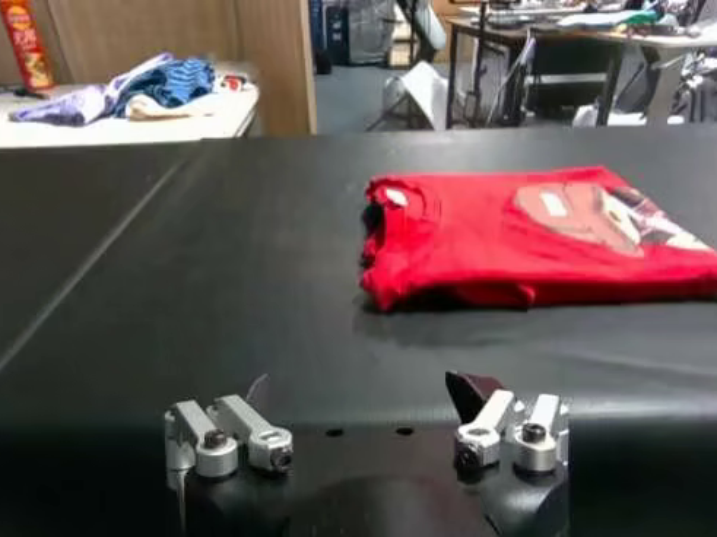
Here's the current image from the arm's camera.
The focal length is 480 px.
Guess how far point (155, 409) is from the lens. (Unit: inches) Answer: 10.9in
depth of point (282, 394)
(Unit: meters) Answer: 0.285m
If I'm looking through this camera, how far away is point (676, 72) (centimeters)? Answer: 167.3cm
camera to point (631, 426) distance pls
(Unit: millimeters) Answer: 269mm
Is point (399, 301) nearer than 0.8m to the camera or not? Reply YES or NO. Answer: YES
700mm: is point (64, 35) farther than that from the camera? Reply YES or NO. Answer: YES
